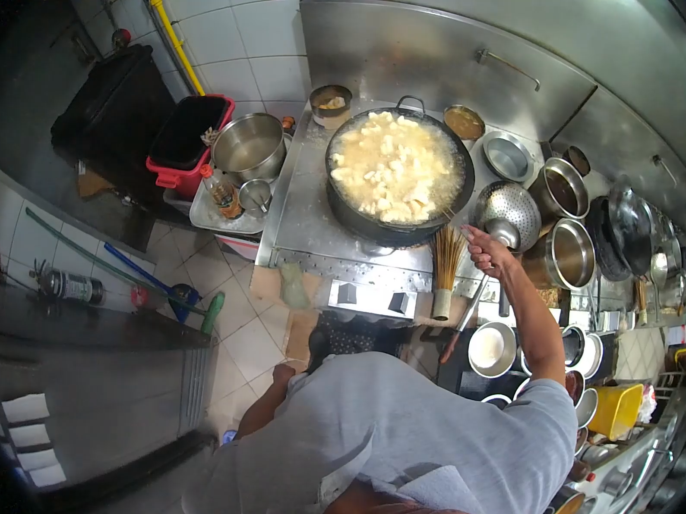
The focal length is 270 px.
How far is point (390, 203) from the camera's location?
0.675 m

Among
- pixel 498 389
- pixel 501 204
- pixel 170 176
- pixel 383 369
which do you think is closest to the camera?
pixel 383 369

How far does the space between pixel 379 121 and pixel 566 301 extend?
93.7cm

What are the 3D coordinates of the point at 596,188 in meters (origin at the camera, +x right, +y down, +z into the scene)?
(1.171, -0.302, 0.767)

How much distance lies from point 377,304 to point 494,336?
0.376 meters

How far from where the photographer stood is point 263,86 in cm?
106.1

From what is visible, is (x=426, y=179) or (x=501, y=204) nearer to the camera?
(x=426, y=179)

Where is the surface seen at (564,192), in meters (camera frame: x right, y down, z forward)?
(0.829, -0.233, 0.716)

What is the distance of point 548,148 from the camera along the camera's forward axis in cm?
89.1

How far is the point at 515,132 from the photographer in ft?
3.106

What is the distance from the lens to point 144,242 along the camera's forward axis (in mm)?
1426

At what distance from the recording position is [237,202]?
81.8 centimetres

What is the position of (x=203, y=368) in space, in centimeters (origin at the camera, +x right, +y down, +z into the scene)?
(-74.9, 60.5, 118.8)

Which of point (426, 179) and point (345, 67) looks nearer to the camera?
point (426, 179)

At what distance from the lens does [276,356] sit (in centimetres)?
138.7

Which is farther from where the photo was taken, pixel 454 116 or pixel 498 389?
pixel 454 116

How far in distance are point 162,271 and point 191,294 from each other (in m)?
0.261

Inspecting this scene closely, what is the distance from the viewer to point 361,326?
1.413 meters

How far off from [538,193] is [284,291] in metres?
0.915

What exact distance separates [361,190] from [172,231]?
150.4 cm

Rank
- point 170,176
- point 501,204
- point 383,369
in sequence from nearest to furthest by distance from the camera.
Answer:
point 383,369, point 501,204, point 170,176

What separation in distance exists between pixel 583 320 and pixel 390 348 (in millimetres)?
986

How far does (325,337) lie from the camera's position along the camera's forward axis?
141.1 centimetres
